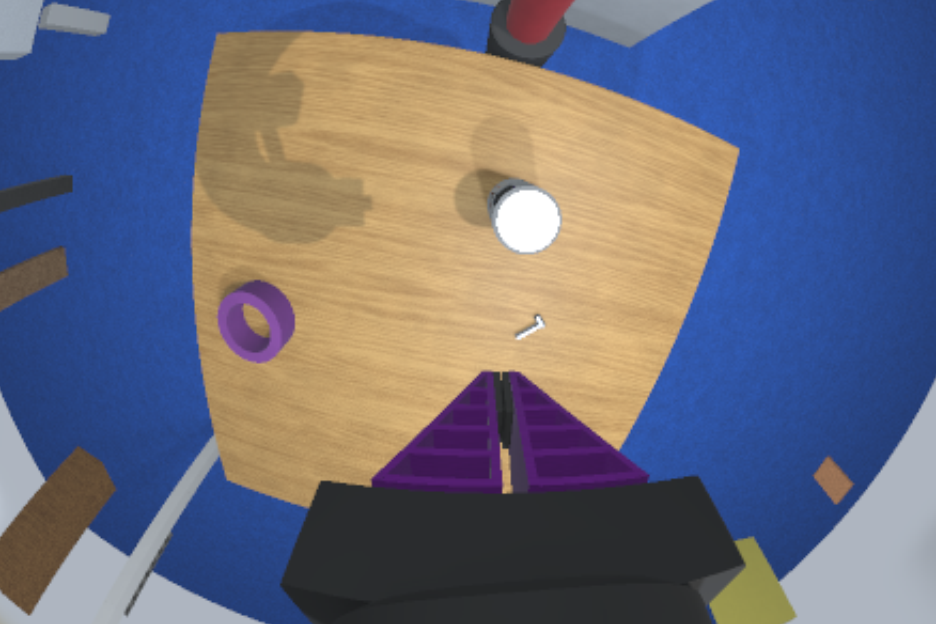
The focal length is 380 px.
In the wrist view, how should the gripper be shifted to sit in line with the can?
Answer: Move 1.4 inches to the right and 0.8 inches up.
is pixel x=430, y=131 more right than the gripper fingers
Yes or no?
Answer: no
move needed by the fingertips to reach pixel x=635, y=167, gripper frame
Answer: Pixel x=635, y=167 is 7.8 inches to the right, 2.8 inches up and 14.2 inches forward.
left/right distance from the fingertips to pixel x=546, y=325
Answer: Roughly 3.5 inches to the right for pixel x=546, y=325.
The can: still ahead of the fingertips after they advance 20 inches in the direction they face? Yes or no?
Answer: no
